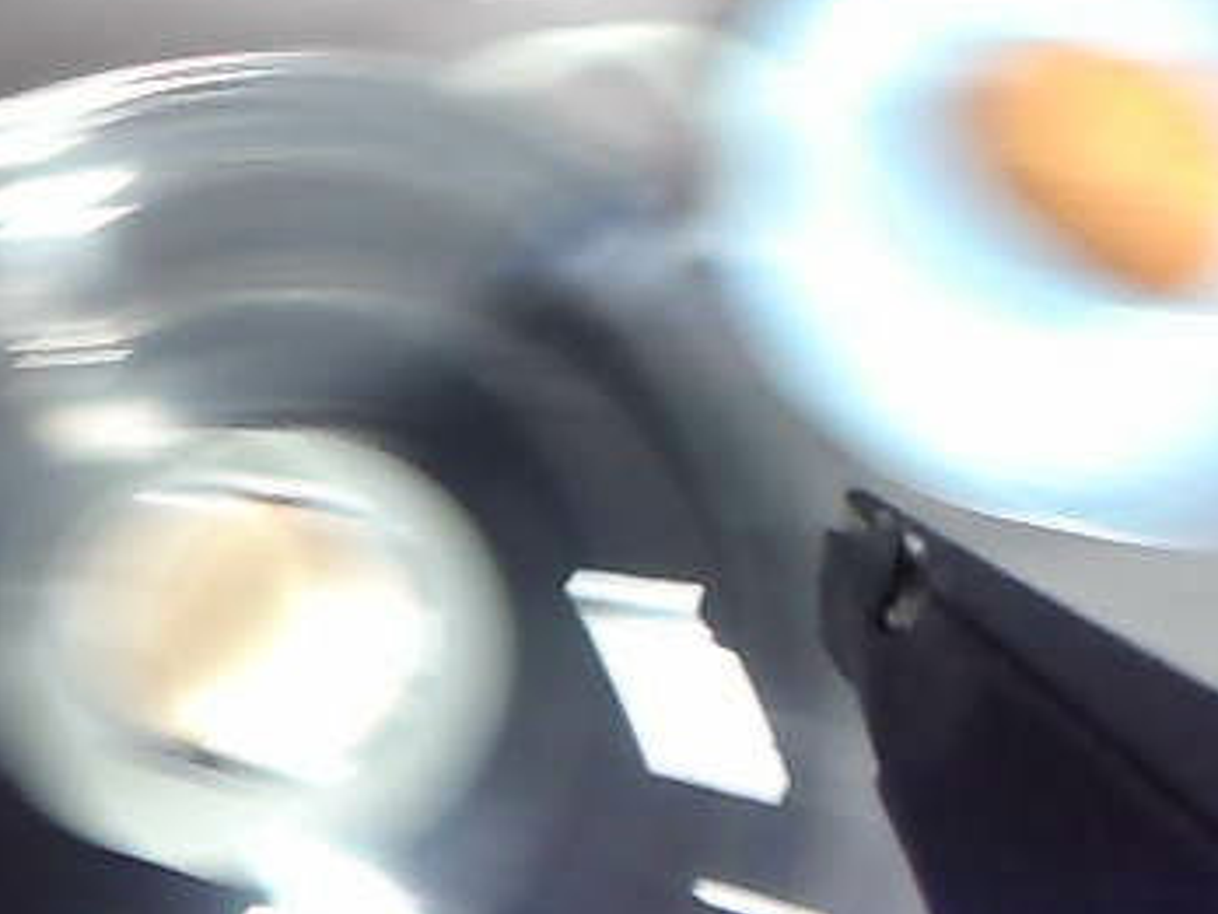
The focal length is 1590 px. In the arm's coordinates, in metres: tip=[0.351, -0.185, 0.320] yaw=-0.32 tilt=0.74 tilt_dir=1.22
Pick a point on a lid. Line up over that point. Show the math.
Lid: at (250, 442)
Spot straight below the gripper: (391, 710)
Error right in the picture ~ -0.024 m
Error up in the picture ~ 0.041 m
Picture right, in the arm's axes = (cos(yaw), sin(yaw)) = (cos(-0.32), sin(-0.32)) = (0.949, -0.315)
Picture up, in the arm's axes = (-sin(yaw), cos(yaw)) = (0.315, 0.949)
Move = error right * picture right + error up * picture up = -0.024 * (0.949, -0.315) + 0.041 * (0.315, 0.949) = (-0.010, 0.046) m
Target = tip + move = (0.351, -0.185) + (-0.010, 0.046) = (0.341, -0.139) m
Distance to move = sqrt((-0.010)**2 + 0.046**2) = 0.047 m
Lined up already (within 0.02 m)? 0.047 >= 0.02, so no
